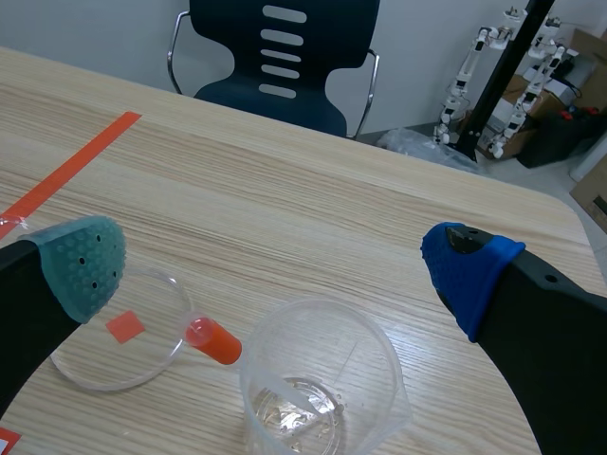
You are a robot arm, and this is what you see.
depth order the spot at (332, 137) vs the spot at (18, 357) - farther:
The spot at (332, 137)
the spot at (364, 73) z distance from camera:
1415 millimetres
the spot at (177, 135) depth beyond the spot at (144, 412):
187 millimetres
est. distance the spot at (332, 137) to the spot at (95, 129):
266 millimetres
measured depth of the spot at (95, 129):
400 millimetres
